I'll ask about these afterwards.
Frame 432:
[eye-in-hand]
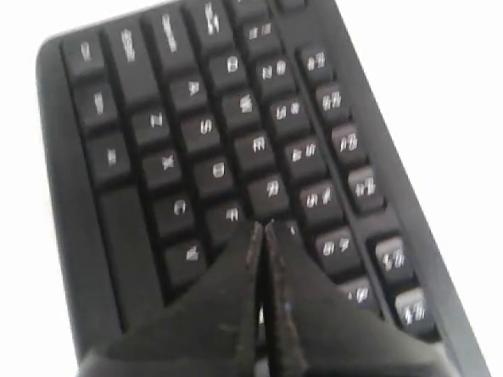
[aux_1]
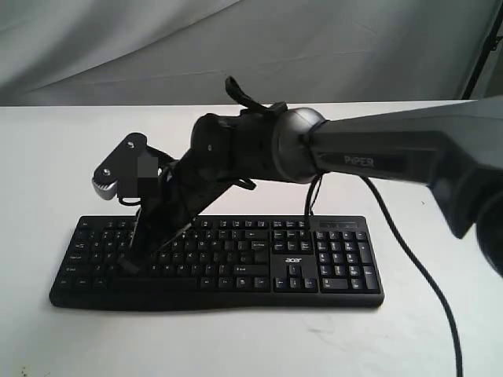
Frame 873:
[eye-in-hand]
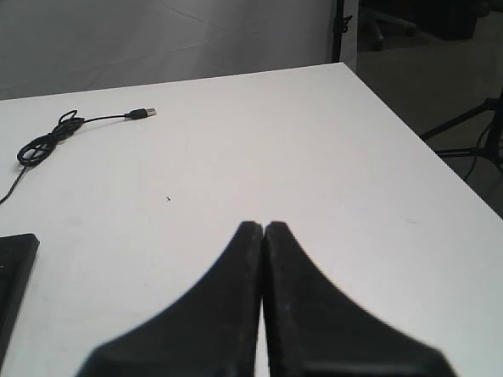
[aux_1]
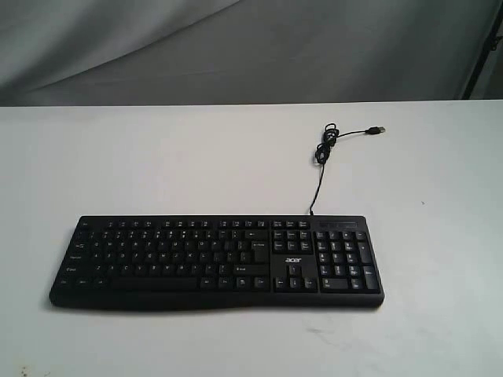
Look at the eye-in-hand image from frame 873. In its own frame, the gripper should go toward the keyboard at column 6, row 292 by 18 centimeters to the left and 12 centimeters down.
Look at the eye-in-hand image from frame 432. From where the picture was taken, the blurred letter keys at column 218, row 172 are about 17 centimeters away.
